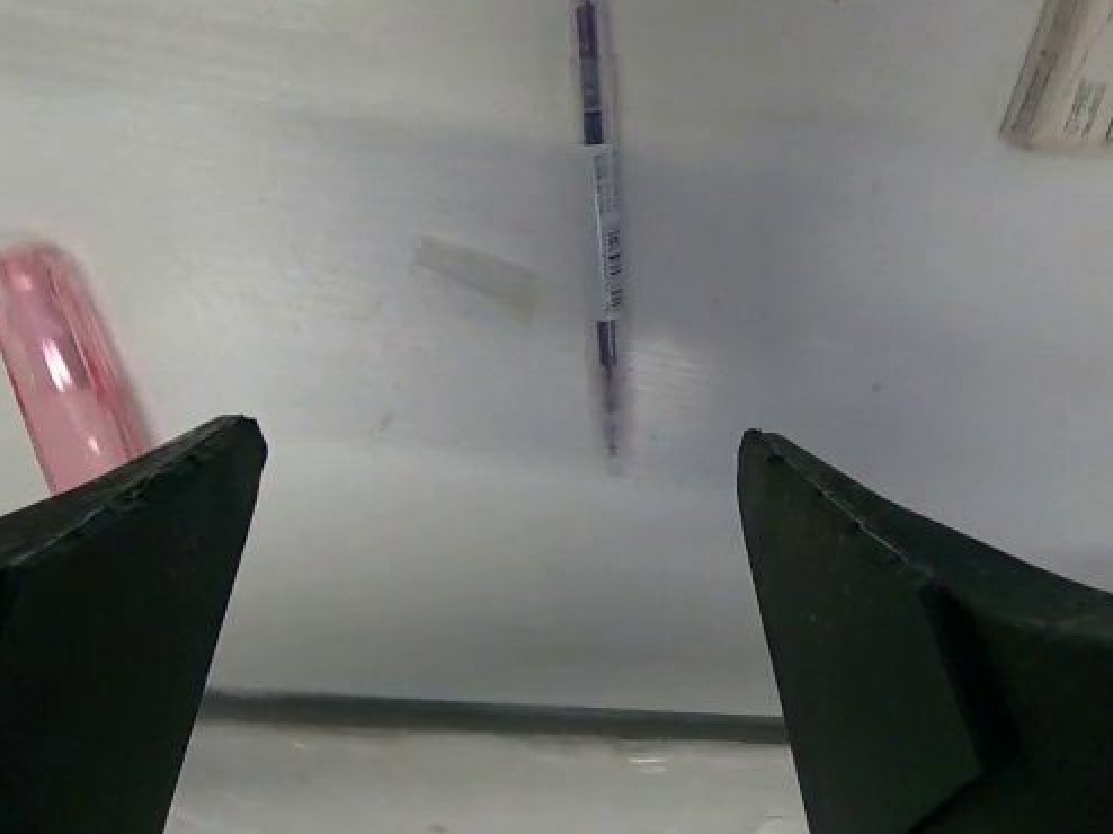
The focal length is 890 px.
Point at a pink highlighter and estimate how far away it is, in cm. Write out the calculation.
Location: (75, 404)
Opposite edges: (10, 379), (107, 343)
Apparent span = sqrt((107 - 10)^2 + (379 - 343)^2) = 103 px
Real span: about 2.6 cm
Distance from the camera = focal length * real span / apparent span = 890 * 2.6 / 103 = 22.5 cm
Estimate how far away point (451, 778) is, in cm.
31.5
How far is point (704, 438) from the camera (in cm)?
26.9
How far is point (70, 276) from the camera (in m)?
0.230
